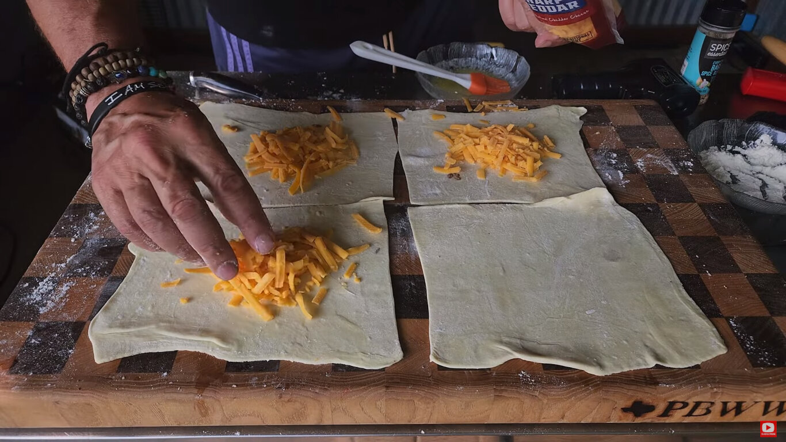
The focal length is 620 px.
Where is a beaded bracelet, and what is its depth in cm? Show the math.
Location: (105, 75)
Edge pixels: (61, 92), (146, 57)
Apparent size = √((146 − 61)² + (92 − 57)²) = 92 px
Physical size ≈ 6.2 cm
Depth = focal length × physical size / apparent size = 620 × 6.2 / 92 = 41.8 cm
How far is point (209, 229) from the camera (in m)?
0.350
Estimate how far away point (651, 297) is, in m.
0.394
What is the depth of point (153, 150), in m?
0.353
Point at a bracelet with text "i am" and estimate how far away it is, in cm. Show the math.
Location: (119, 99)
Edge pixels: (87, 124), (159, 81)
Apparent size = √((159 − 87)² + (124 − 81)²) = 84 px
Physical size ≈ 5.4 cm
Depth = focal length × physical size / apparent size = 620 × 5.4 / 84 = 39.9 cm
